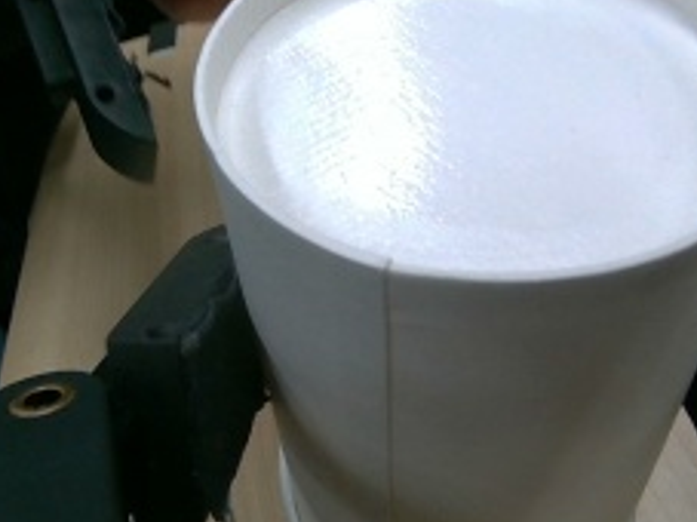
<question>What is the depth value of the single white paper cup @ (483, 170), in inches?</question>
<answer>Approximately 2.4 inches.</answer>
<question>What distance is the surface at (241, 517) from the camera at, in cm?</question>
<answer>Approximately 22.1 centimetres.</answer>
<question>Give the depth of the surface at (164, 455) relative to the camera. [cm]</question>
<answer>Approximately 7.3 centimetres.</answer>
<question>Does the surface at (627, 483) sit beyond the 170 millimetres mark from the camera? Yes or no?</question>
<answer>No.</answer>
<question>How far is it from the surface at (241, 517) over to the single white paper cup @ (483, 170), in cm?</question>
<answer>Approximately 18.9 centimetres.</answer>
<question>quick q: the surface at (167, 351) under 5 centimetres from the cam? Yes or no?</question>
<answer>No.</answer>
